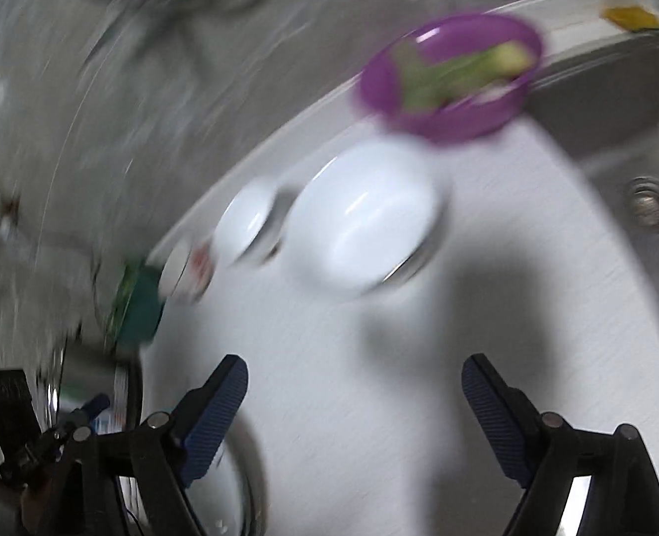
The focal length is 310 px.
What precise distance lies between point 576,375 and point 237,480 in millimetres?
359

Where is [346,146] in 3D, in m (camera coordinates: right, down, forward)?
(0.022, -0.173, 0.409)

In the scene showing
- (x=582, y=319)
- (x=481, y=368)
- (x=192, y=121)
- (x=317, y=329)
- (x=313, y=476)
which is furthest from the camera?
(x=192, y=121)

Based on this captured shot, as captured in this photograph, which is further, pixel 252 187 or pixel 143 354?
pixel 143 354

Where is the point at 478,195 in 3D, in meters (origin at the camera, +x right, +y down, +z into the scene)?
(0.136, -0.068, 0.251)

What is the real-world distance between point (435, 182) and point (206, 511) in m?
0.504

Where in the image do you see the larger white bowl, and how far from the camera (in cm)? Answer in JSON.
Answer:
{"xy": [363, 221], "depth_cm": 32.7}

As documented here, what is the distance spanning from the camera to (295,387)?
0.954ft

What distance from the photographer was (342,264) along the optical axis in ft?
1.049

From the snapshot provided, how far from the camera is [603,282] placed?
0.155 m

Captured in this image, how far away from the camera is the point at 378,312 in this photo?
0.881 ft

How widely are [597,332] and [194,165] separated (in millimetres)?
561

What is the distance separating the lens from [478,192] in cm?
25.2

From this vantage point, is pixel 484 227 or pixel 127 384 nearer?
pixel 484 227

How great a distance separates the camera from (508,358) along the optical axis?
18.3cm

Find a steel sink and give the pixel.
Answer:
(651, 169)

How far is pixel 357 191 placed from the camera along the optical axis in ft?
1.102

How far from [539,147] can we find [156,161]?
54.1cm

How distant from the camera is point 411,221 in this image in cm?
28.8
